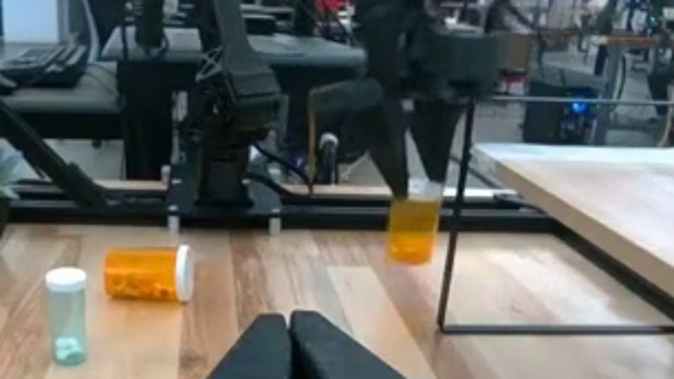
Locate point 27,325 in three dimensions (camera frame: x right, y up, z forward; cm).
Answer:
(-24.7, -10.8, 53.6)

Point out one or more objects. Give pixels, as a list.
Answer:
- held orange bottle (410, 228)

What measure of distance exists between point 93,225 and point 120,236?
0.153 ft

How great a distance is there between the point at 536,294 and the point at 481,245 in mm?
120

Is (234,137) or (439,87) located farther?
(234,137)

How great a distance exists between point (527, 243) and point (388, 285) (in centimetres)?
21.9

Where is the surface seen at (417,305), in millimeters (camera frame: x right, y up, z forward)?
(68, -102, 642)

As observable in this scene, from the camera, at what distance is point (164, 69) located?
1.149 m

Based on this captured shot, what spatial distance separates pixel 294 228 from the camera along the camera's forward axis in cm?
81.1

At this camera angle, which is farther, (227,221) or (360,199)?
(360,199)

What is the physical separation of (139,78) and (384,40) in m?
0.685

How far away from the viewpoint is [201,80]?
734 millimetres

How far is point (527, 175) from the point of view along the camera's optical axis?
0.473 metres

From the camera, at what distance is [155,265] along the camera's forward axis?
59.9cm

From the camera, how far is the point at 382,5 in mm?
567

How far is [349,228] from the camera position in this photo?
2.701 ft

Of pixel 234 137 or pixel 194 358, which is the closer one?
pixel 194 358

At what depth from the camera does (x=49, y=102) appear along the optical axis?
1568 mm
